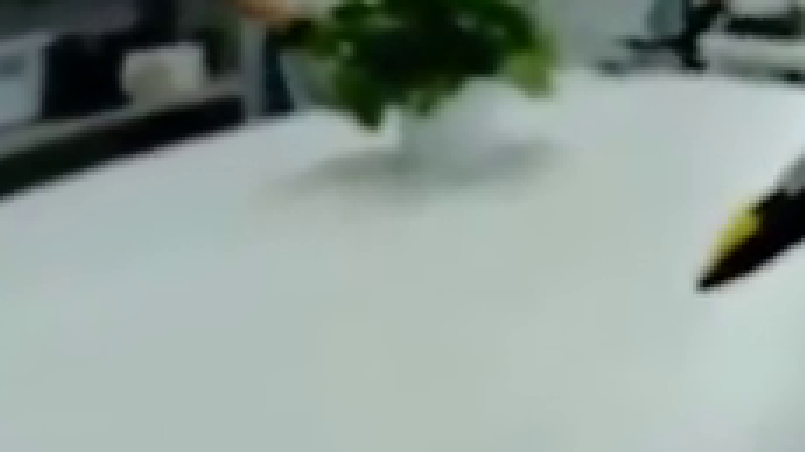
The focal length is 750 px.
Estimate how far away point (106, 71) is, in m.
2.23
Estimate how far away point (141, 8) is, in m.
2.76
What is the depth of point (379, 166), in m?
1.07
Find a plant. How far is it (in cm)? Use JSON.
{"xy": [421, 29], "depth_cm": 90.9}
